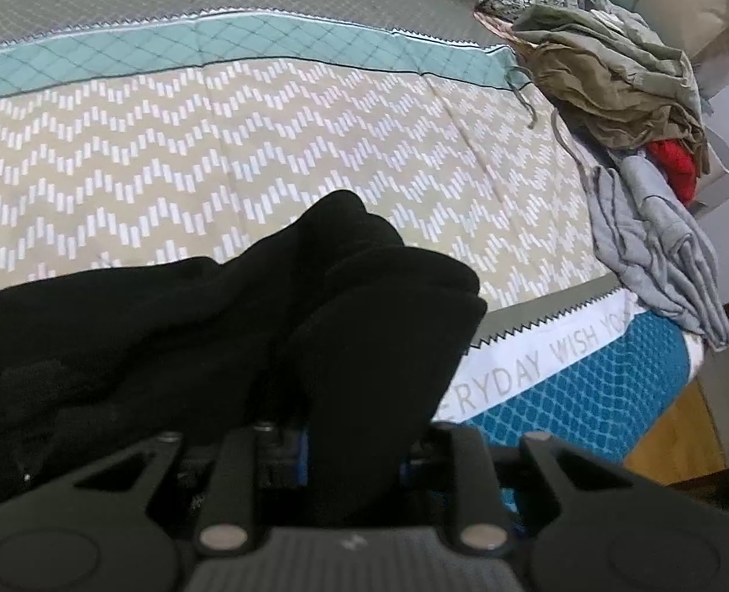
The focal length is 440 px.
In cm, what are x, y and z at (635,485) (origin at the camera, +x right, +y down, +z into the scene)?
(5.1, 3.5, 6.6)

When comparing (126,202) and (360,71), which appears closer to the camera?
(126,202)

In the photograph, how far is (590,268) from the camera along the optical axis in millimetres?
386

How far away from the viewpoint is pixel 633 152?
0.473 m

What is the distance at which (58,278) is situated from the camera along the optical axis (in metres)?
0.189

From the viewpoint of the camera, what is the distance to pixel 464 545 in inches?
2.26

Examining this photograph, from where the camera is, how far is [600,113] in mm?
468

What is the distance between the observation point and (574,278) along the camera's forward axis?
1.200ft

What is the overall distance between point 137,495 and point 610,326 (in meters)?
0.393

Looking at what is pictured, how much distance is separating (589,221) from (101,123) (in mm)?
464

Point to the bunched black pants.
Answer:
[201, 346]

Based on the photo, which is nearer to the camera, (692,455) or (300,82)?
(300,82)

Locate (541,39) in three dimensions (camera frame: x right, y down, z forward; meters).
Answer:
(0.250, -0.360, 0.511)

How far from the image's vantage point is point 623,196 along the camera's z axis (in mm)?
444

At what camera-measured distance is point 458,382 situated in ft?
0.864

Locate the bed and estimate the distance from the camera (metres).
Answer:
(164,181), 0.258 metres

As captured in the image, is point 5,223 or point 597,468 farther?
point 5,223

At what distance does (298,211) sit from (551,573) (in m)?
0.262

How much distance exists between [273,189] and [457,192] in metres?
0.154
